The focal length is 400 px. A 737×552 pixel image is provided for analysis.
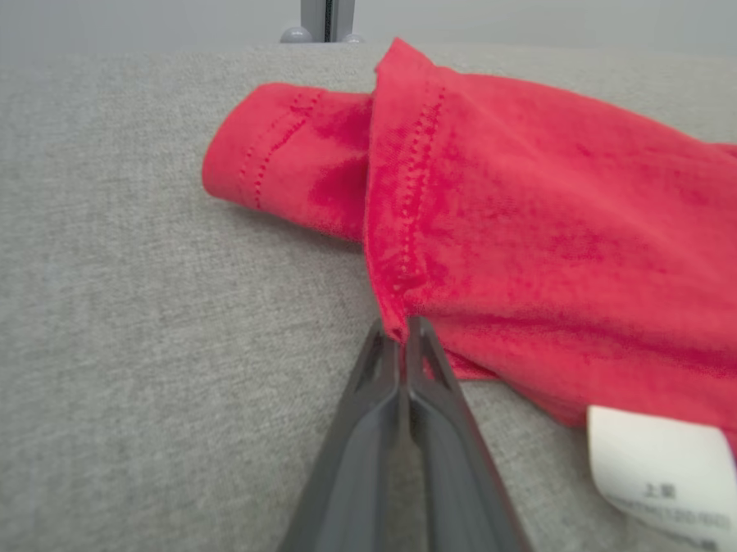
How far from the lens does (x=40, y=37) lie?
44.9 cm

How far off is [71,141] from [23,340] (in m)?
0.078

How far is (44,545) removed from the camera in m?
0.071

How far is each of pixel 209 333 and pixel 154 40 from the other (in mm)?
514

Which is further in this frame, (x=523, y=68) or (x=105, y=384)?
(x=523, y=68)

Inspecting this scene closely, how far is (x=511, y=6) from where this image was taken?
550 millimetres

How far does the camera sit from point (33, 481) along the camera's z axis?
0.077 m

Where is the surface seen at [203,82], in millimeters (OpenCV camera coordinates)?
(-67, -80, 176)

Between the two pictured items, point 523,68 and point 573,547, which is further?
point 523,68

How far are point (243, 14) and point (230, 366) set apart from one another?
523 mm

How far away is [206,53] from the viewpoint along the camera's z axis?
197mm

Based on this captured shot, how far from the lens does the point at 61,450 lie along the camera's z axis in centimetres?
8.1

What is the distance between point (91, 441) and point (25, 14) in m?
0.538

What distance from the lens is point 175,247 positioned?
0.115 meters

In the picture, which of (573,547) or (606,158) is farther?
(606,158)

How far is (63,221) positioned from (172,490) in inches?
3.25

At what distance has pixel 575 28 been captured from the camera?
59.7cm

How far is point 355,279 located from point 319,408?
0.037 meters

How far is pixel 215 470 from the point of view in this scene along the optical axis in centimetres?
8.1

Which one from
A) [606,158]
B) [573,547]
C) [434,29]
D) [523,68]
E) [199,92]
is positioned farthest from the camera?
[434,29]

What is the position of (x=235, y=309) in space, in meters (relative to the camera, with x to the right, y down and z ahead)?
(-0.033, 0.008, 0.105)

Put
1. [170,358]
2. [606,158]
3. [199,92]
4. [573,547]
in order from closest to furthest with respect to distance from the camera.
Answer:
[573,547]
[170,358]
[606,158]
[199,92]

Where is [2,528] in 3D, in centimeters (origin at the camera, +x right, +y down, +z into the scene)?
(-6.5, 4.5, 7.2)
